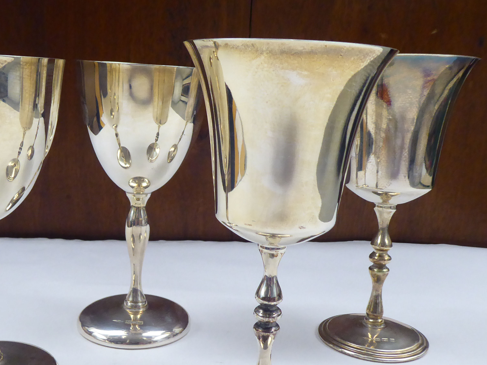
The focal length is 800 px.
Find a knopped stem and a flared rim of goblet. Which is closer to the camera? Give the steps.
Knopped stem: pixel (267, 324), depth ≈ 34.8 cm
Flared rim of goblet: pixel (288, 40), depth ≈ 29.1 cm
Depths: 29.1 < 34.8
Closer: flared rim of goblet
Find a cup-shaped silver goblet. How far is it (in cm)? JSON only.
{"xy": [276, 203], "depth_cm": 31.4}
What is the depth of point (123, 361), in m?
0.409
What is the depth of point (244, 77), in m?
0.302
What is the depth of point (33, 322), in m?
0.455
